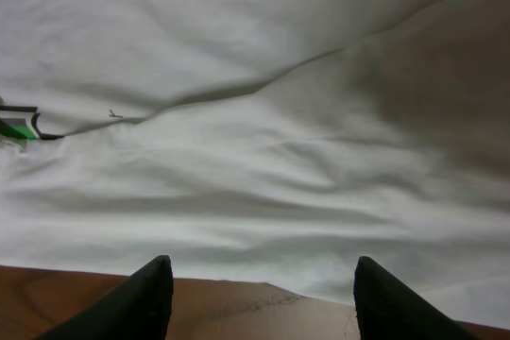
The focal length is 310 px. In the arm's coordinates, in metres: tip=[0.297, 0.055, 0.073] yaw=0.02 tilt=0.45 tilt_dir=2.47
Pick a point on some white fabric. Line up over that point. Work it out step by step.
White fabric: at (386, 159)
Spot straight below the gripper: (316, 210)
Offset right in the picture ~ 0.035 m
Offset up in the picture ~ 0.031 m
Picture right, in the arm's axes = (cos(yaw), sin(yaw)) = (cos(0.02), sin(0.02)) = (1.000, 0.020)
Picture up, in the arm's axes = (-sin(yaw), cos(yaw)) = (-0.020, 1.000)
Move = offset right * picture right + offset up * picture up = 0.035 * (1.000, 0.020) + 0.031 * (-0.020, 1.000) = (0.034, 0.032) m
New position = tip + move = (0.297, 0.055) + (0.034, 0.032) = (0.331, 0.087) m
Distance to move = sqrt(0.034**2 + 0.032**2) = 0.047 m
Lined up before the move (within 0.02 m)? 0.047 >= 0.02, so no
